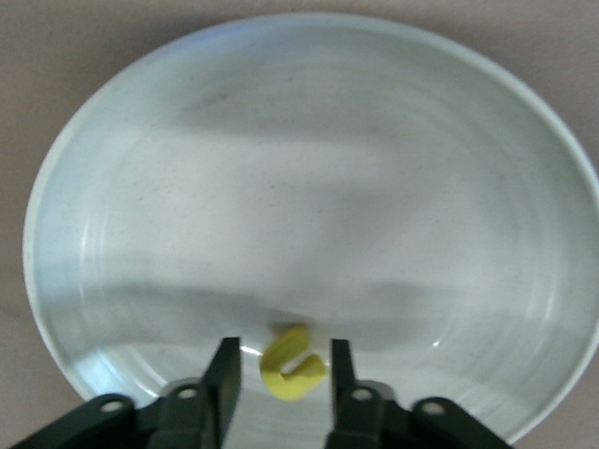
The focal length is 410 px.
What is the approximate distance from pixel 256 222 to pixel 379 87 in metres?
0.063

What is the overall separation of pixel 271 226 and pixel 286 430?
10.3cm

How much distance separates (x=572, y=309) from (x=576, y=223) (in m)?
0.034

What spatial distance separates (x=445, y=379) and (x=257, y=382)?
82mm

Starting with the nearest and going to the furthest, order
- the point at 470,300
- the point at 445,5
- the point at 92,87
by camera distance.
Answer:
the point at 445,5 → the point at 92,87 → the point at 470,300

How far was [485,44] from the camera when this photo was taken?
0.120 m

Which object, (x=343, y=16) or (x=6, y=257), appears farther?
(x=6, y=257)

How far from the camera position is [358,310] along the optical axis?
0.163m

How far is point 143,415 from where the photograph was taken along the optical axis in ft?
0.384

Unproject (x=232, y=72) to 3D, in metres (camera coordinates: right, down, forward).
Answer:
(-0.019, -0.044, 0.118)

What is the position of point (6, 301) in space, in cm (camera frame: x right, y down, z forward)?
(-12.8, 3.4, 18.2)

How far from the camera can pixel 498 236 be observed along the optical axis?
0.144 metres

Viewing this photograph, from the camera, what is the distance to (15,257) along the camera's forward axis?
0.560 feet

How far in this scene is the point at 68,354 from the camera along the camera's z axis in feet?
0.518

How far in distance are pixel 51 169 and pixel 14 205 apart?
55mm

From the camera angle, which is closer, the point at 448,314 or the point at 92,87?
the point at 92,87

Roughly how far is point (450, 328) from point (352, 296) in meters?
0.043

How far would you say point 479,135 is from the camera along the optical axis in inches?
4.96

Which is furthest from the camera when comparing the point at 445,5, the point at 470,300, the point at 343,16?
the point at 470,300

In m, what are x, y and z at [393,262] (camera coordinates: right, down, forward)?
(0.035, 0.014, 0.153)

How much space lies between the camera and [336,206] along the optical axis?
0.474 ft

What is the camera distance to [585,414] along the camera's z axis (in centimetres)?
18.5

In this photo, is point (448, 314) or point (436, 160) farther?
point (448, 314)
